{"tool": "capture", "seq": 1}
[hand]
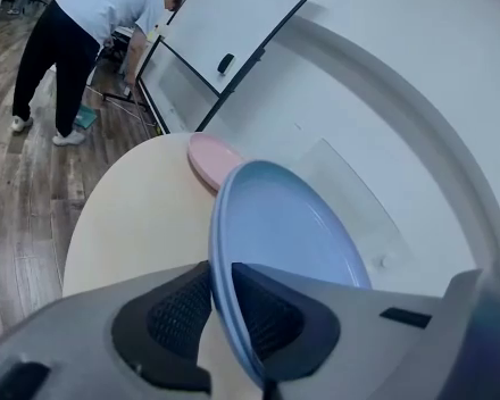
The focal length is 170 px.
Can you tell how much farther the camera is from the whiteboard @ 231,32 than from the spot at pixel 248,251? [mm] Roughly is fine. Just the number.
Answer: 553
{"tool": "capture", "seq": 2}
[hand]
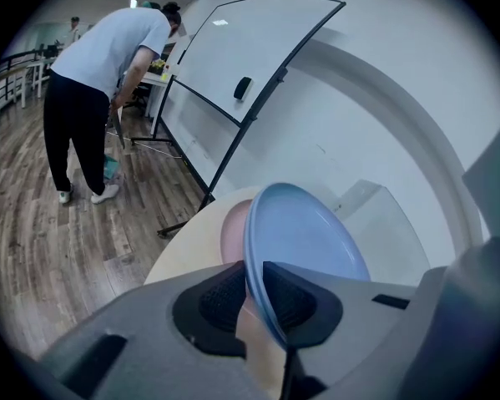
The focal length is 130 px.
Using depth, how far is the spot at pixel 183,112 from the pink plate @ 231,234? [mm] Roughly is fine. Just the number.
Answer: 1769
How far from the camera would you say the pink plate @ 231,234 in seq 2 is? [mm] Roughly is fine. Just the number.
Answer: 204
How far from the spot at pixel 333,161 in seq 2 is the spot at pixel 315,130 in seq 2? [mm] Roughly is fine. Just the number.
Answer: 206
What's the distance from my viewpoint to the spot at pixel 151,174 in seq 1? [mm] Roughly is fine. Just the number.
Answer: 271
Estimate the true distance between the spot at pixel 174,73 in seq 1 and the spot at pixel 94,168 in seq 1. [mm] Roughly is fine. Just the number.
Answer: 1270
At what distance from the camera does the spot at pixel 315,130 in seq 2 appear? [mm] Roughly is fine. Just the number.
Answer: 616
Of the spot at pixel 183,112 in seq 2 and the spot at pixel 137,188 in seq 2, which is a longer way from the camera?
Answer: spot at pixel 183,112 in seq 2
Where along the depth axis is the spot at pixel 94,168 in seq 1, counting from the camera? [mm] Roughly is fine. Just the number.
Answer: 850
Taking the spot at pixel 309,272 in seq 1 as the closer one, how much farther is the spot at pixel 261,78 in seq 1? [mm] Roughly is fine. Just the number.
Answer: 790
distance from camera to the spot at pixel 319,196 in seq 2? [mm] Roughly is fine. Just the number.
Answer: 676
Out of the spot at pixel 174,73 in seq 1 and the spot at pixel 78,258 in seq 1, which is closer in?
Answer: spot at pixel 78,258 in seq 1
